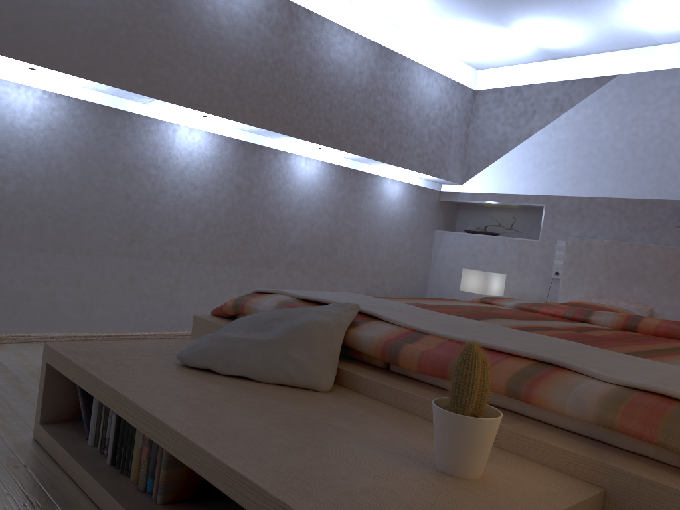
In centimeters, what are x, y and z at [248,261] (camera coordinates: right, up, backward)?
(-62, -4, -398)

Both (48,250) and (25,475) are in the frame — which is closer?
(25,475)

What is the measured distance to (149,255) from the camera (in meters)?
3.49

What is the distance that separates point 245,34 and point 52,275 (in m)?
1.77

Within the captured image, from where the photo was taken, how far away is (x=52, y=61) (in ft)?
9.23

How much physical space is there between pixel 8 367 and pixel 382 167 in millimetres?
3020

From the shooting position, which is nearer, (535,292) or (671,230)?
(671,230)

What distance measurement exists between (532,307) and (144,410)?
259 centimetres

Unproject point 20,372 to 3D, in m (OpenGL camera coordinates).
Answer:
(-1.38, -0.51, -2.54)

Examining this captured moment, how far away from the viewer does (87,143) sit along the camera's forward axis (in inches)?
125

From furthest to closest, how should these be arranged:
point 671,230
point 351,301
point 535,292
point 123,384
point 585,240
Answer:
1. point 535,292
2. point 585,240
3. point 671,230
4. point 351,301
5. point 123,384

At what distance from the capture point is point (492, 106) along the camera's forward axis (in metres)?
5.02

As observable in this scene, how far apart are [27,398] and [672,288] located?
3.71 meters

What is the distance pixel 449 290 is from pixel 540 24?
2264mm

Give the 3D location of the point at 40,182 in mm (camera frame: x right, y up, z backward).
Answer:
(-1549, 372, -3042)

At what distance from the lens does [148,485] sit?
57.5 inches

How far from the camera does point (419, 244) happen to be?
205 inches

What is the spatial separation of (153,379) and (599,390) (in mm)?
1138

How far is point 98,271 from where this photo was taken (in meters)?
3.30

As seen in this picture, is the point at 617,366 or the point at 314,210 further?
the point at 314,210

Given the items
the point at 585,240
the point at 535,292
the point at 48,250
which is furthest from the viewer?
the point at 535,292

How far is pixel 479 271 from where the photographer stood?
436cm

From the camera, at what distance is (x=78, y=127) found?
314cm
